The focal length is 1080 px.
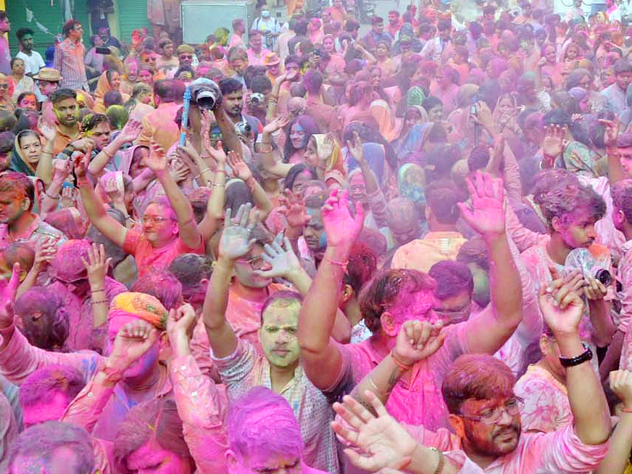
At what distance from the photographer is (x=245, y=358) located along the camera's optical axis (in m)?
4.12

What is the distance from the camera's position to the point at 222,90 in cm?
884

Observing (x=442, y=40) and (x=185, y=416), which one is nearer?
(x=185, y=416)

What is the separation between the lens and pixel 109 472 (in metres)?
3.53

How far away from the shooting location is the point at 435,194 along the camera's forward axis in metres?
6.01

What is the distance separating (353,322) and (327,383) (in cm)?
131

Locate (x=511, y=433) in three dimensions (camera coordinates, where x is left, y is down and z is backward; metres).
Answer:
(-0.60, 0.60, -3.33)

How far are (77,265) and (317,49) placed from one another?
33.0 ft

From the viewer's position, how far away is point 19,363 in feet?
13.8

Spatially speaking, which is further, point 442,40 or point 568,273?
point 442,40

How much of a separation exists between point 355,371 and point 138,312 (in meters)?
0.84

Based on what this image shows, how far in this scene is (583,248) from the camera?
5156 mm

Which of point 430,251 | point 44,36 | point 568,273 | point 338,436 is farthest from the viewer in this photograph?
point 44,36

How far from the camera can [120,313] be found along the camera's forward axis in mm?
4130

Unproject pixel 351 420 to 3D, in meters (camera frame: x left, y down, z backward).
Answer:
(-0.09, 0.48, -2.83)

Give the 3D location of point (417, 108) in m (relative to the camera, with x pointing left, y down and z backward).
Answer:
(-0.90, -1.15, -9.71)

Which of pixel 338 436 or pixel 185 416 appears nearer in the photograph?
pixel 338 436

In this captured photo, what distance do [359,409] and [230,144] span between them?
16.1 feet

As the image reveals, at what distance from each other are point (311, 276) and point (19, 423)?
5.72 feet

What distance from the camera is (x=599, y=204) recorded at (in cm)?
512

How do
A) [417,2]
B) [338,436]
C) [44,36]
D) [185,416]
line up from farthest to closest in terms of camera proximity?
[417,2] > [44,36] > [185,416] > [338,436]

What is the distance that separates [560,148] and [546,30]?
12093 millimetres

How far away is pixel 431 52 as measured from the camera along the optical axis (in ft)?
53.0
